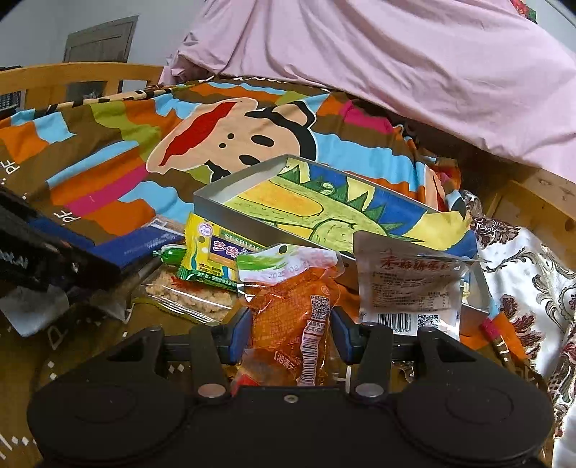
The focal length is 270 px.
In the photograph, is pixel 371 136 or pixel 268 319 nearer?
pixel 268 319

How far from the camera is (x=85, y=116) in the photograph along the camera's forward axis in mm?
338

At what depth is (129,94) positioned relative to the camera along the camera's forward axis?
20.17 inches

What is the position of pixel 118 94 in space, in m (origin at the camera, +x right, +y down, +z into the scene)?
(-0.435, -0.386, 0.491)

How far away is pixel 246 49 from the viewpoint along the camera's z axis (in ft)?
2.345

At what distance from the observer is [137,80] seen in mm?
616

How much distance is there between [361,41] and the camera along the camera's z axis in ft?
1.871

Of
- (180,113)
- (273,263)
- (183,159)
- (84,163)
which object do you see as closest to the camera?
(273,263)

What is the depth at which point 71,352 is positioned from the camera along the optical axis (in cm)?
12.4

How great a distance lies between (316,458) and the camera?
0.037m

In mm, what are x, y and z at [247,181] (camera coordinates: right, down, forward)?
(-66, -100, 397)

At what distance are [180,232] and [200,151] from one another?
275mm

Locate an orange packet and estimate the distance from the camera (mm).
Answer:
(295, 324), 129 mm

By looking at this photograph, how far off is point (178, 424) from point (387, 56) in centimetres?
79.1

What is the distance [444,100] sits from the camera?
50.3 centimetres

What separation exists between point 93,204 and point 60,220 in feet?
0.205

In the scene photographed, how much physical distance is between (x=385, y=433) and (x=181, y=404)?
43mm

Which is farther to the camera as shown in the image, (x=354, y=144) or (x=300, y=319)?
(x=354, y=144)
